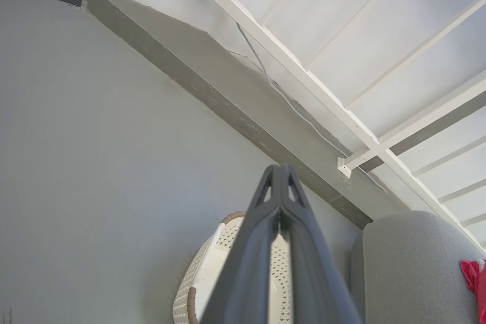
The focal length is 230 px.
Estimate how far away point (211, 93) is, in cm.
72.3
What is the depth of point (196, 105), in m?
0.728
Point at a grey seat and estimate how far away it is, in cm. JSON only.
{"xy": [414, 300], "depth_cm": 50.3}
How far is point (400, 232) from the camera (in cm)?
64.8
